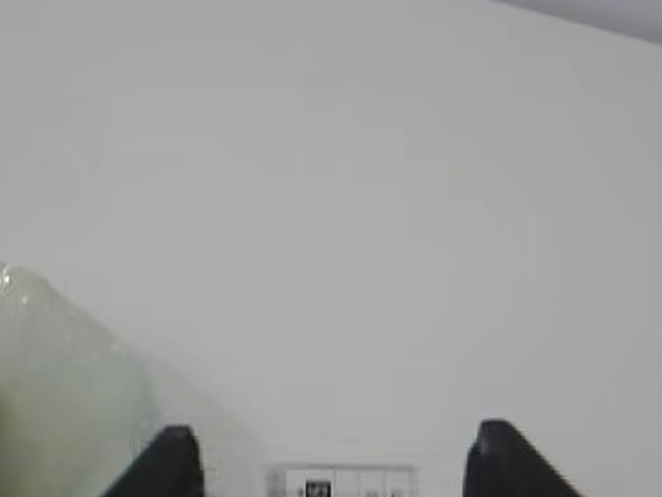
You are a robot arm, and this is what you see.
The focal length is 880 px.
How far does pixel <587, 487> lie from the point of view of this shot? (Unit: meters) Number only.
0.351
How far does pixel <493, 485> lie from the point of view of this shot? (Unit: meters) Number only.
0.101
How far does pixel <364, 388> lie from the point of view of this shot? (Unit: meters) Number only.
0.383
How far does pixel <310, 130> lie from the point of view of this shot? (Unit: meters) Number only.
0.563
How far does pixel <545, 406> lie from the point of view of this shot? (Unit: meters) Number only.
0.385
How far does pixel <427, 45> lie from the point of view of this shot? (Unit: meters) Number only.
0.691
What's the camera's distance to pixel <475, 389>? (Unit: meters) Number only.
0.389
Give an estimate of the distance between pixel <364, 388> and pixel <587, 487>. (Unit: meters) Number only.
0.100
